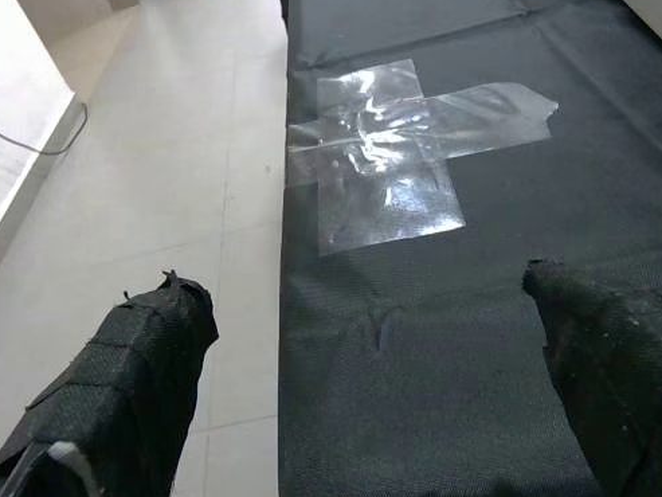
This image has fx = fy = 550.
[request] Please tell me the depth of the point at x=406, y=10 as seen from the camera. Roughly is fine.
[reply] approx. 0.36 metres
[request] What's the range from the camera to the point at x=535, y=227? Roughly is fine.
[reply] approx. 0.20 metres
[request] I need to know which of the point at x=336, y=18 and the point at x=328, y=357 is farther from the camera.
[reply] the point at x=336, y=18
[request] Depth-wise, the point at x=89, y=388 or the point at x=462, y=190: which comes first?
[reply] the point at x=89, y=388
[request] So how far away from us is the point at x=450, y=437 in this picture? Roughly is fine.
[reply] approx. 0.15 metres
[request] What is the direct line distance between the point at x=535, y=227 and the point at x=450, y=437? Roughly is fine.
[reply] approx. 0.09 metres
